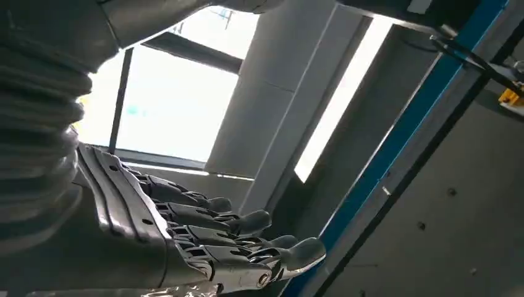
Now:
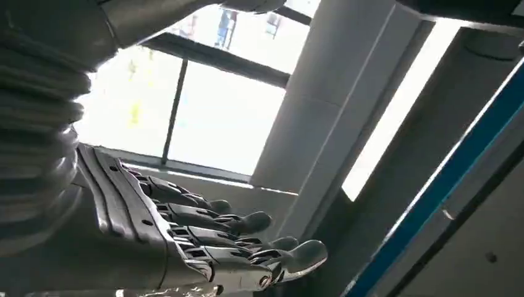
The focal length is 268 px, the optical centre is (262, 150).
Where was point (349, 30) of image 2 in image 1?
[299, 17]
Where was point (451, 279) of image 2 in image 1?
[390, 247]
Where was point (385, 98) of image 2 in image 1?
[334, 85]
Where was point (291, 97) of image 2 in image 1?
[244, 83]
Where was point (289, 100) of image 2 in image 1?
[242, 86]
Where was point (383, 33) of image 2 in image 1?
[331, 22]
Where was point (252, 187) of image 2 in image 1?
[207, 174]
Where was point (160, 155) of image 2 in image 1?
[107, 144]
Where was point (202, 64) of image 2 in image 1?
[150, 47]
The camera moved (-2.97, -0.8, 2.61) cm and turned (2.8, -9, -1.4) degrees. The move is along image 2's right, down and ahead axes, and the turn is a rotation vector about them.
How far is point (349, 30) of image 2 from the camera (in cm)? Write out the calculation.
In image 1: (299, 17)
Lens distortion: small
With the camera's turn undone = (299, 17) rotated by (-2.8, 9, 1.4) degrees = (345, 30)
Shift in x = 345 − 349 = -4 px, too small to triangulate
Estimated depth ≈ 249.5 cm
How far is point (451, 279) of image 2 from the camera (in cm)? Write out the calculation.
In image 1: (390, 247)
Lens distortion: small
With the camera's turn undone = (390, 247) rotated by (-2.8, 9, 1.4) degrees = (447, 276)
Shift in x = 447 − 451 = -4 px, too small to triangulate
Estimated depth ≈ 235.7 cm
